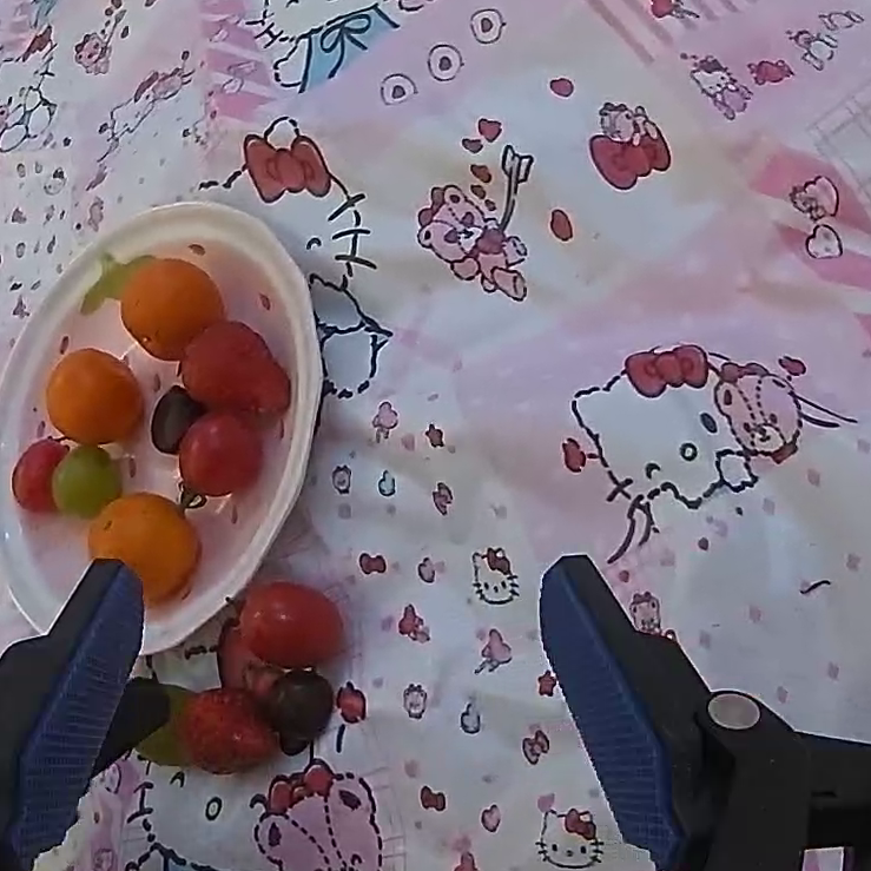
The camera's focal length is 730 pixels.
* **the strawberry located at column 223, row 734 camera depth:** 8 in
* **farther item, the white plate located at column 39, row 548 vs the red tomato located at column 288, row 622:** the white plate
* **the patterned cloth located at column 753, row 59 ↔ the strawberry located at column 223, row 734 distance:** 11 in
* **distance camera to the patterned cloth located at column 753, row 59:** 7 in
